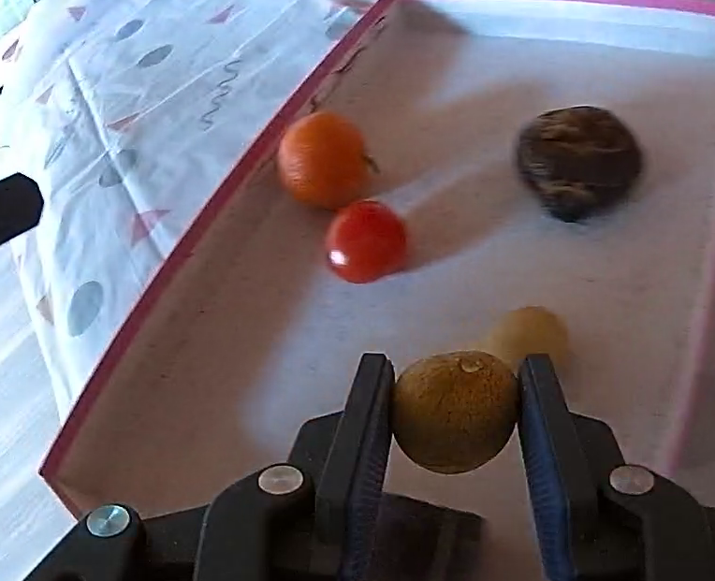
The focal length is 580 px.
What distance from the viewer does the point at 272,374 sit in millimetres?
210

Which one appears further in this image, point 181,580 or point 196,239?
point 196,239

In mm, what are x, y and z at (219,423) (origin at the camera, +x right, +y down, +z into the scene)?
(-52, 50, 207)

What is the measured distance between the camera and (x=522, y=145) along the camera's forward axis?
0.200m

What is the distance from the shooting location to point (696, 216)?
0.179 metres

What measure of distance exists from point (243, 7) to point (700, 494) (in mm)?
440

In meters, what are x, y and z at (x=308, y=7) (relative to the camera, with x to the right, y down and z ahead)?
(-0.040, -0.194, 0.366)

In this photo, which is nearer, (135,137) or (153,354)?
(153,354)

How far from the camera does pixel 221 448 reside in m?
0.200

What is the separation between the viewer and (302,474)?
0.276 feet

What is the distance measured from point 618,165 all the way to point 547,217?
0.034m

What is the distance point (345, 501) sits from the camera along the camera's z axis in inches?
3.08

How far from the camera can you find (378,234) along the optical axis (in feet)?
0.656

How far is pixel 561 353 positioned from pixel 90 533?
0.132 metres

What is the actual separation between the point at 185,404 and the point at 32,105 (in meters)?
0.420

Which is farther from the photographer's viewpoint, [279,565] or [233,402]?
[233,402]

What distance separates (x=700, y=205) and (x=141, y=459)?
233 millimetres

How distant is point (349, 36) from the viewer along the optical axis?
27.1 centimetres

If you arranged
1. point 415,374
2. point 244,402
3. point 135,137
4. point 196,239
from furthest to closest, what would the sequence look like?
point 135,137 → point 196,239 → point 244,402 → point 415,374

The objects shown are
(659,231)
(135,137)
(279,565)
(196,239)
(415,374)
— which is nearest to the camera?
(279,565)

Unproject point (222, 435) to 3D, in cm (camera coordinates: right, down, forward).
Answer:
(-5.0, 5.3, 20.3)

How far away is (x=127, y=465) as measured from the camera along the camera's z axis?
21.0cm

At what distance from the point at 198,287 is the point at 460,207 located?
112 millimetres
